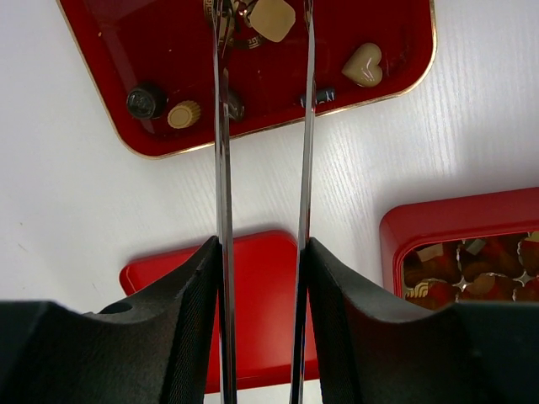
**Question:** Using the cream heart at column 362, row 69 as the anchor, say whether the shallow red tray at column 136, row 41 is right or left of it in the image.
**Answer:** left

**Question:** Check this for me: is the cream heart wider than 0.51 inches? Yes or no?
**Answer:** yes

